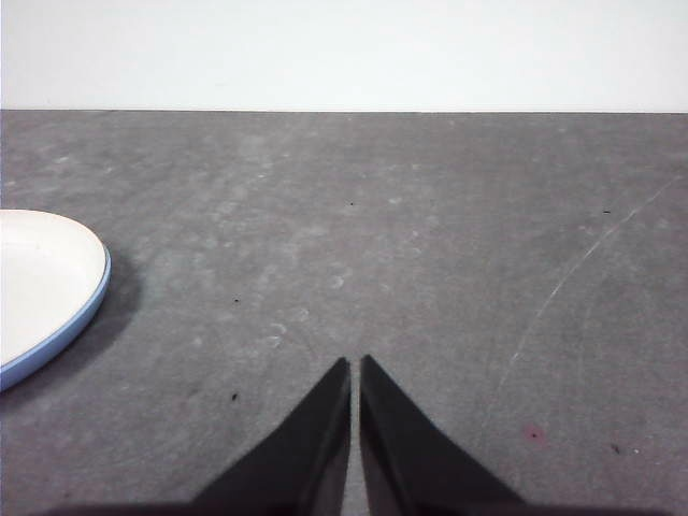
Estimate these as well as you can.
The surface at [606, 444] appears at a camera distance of 9.2 inches.
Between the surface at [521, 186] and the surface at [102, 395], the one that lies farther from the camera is the surface at [521, 186].
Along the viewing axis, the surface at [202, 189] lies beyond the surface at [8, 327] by 7.3 inches.
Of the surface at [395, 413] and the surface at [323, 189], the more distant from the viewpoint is the surface at [323, 189].
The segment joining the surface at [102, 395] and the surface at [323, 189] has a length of 11.1 inches.
